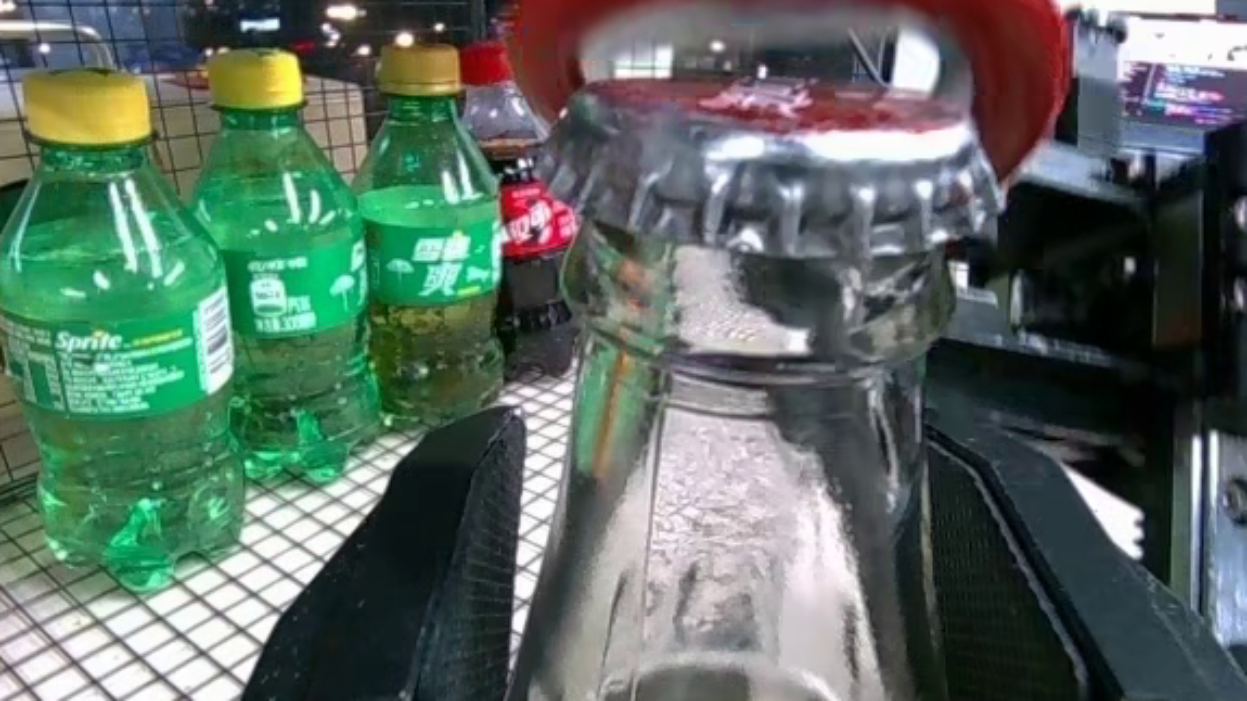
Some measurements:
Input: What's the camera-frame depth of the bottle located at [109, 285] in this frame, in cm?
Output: 24.7
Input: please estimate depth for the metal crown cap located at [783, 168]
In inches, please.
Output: 2.4
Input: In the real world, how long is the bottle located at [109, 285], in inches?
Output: 6.3
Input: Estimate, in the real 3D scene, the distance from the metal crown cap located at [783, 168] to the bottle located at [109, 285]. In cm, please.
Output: 24.7
